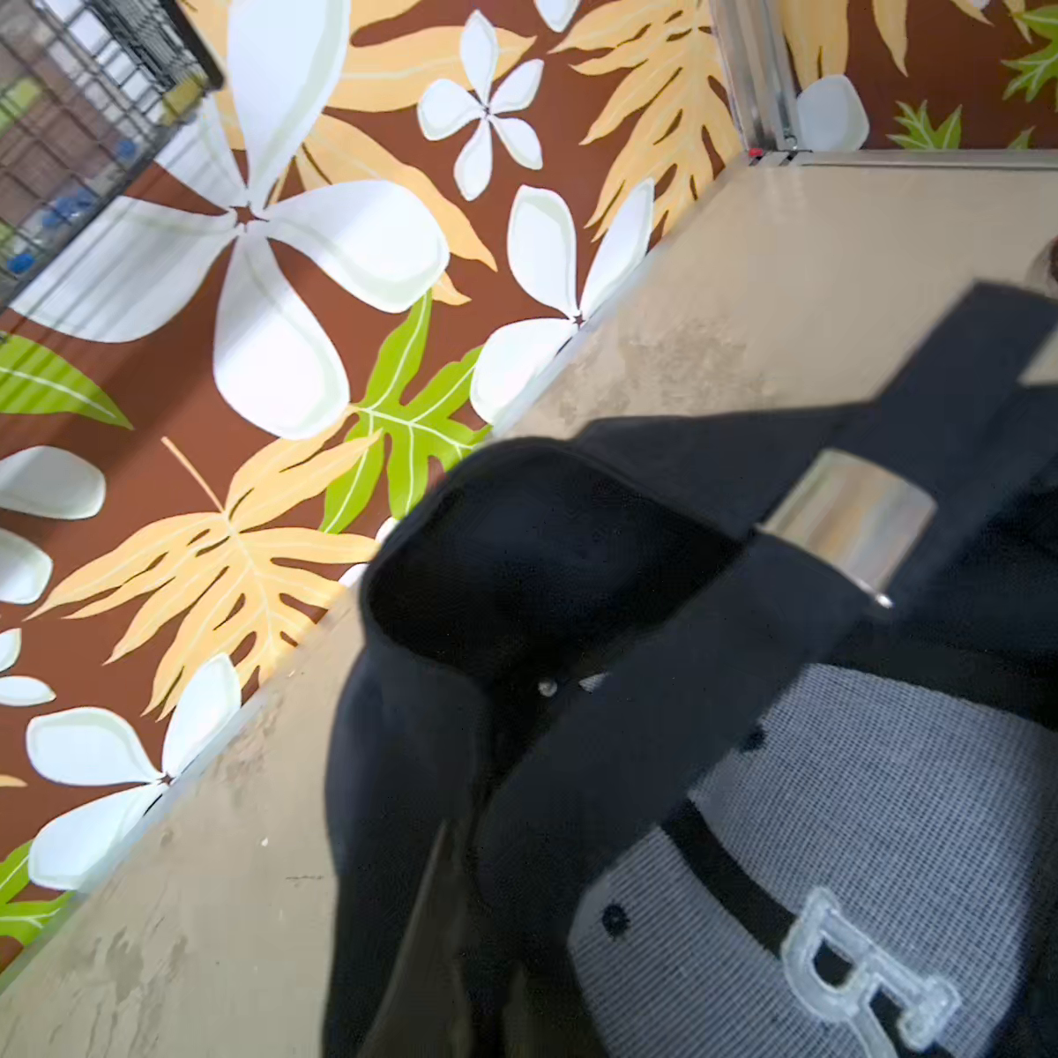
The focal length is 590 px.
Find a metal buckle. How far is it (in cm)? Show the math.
Location: (855, 516)
Opposite edges: (827, 563), (885, 469)
Size in the image = √((885 - 827)² + (563 - 469)²) = 110 px
Actual size ≈ 1.6 cm
Depth = focal length × actual size / size in the image = 590 × 1.6 / 110 = 8.6 cm
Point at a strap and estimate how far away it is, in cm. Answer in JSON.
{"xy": [961, 376], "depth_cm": 8.8}
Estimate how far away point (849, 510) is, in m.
0.083
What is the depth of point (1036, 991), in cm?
12.7
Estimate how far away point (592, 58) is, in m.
0.428
